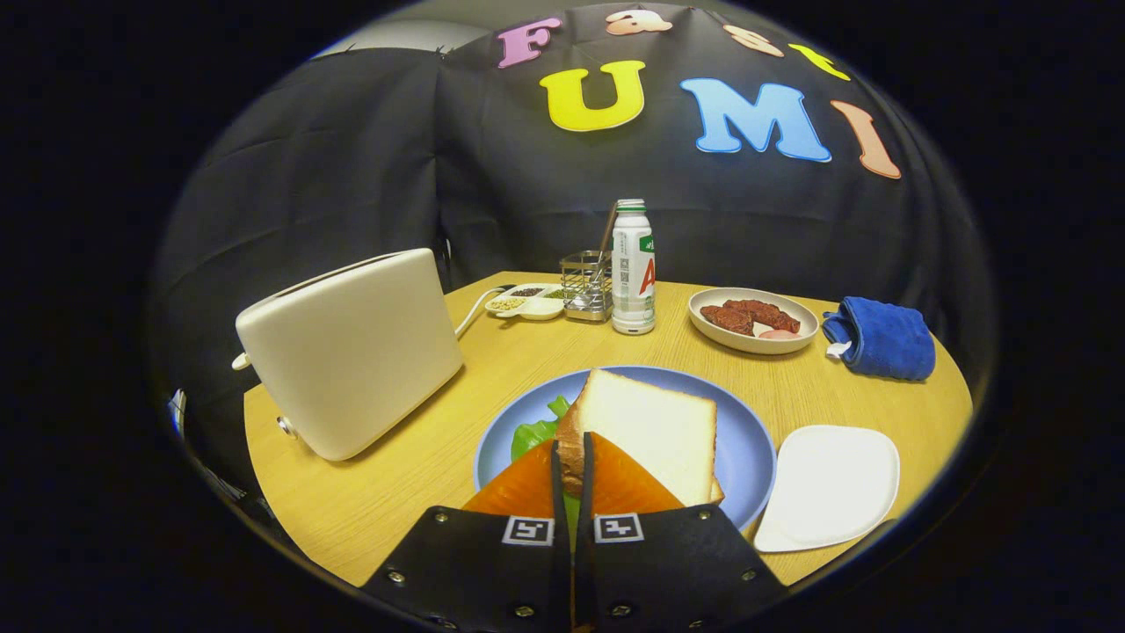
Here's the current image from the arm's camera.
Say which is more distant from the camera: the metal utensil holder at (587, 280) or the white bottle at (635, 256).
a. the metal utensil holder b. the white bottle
a
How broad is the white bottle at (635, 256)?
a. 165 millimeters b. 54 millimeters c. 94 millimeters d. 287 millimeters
b
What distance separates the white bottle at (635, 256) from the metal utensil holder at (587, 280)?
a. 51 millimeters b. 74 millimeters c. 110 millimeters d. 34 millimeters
c
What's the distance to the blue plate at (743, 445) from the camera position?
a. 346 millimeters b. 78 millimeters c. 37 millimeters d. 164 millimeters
d
